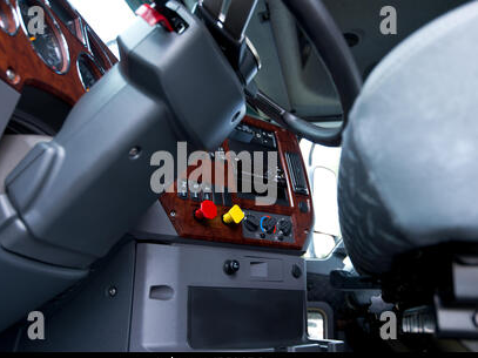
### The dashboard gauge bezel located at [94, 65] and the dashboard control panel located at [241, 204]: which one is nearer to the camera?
The dashboard gauge bezel is the nearer one.

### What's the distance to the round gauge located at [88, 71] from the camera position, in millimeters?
Its depth is about 945 mm.

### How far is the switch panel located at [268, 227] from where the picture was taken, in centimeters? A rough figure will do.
The depth is 113 cm.

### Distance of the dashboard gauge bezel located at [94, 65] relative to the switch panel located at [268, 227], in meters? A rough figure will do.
Roughly 0.46 m.

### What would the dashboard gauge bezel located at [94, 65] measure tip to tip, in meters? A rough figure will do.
About 0.06 m.

